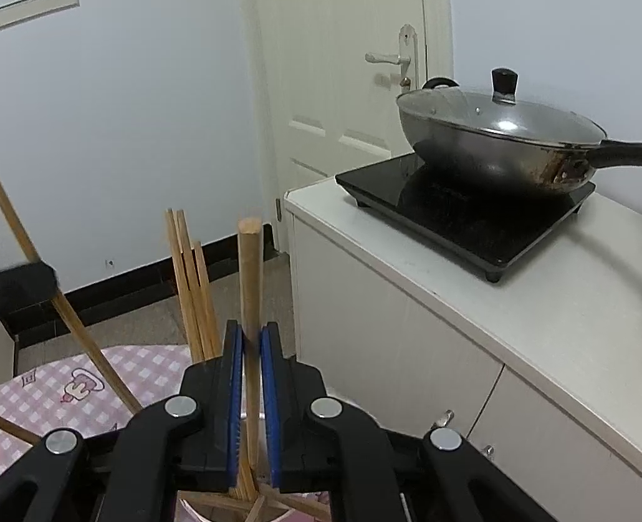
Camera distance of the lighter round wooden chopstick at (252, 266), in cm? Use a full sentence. Along the camera's viewing axis, the lighter round wooden chopstick at (252, 266) is 10.5 centimetres out.
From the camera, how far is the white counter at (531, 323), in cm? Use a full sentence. The z-distance from the camera to the white counter at (531, 323) is 33.9 centimetres.
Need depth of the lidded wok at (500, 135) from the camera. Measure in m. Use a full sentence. From where the picture was taken, the lidded wok at (500, 135) is about 0.366 metres away.
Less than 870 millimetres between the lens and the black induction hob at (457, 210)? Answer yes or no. Yes
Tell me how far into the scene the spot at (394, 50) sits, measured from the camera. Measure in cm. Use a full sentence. In camera coordinates, the spot at (394, 50) has a depth of 87.6 centimetres.
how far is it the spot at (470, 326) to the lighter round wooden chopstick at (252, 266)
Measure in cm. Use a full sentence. The estimated distance from the lighter round wooden chopstick at (252, 266) to the spot at (470, 326) is 30.1 centimetres.
